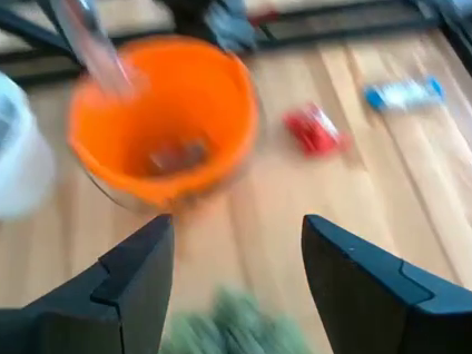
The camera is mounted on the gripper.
**If you ran np.flipud on the photo, which side would the red sweet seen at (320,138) appear on, right or left?**
Right

**Counting pixel columns from the left edge, does the red sweet come before the middle column?**
No

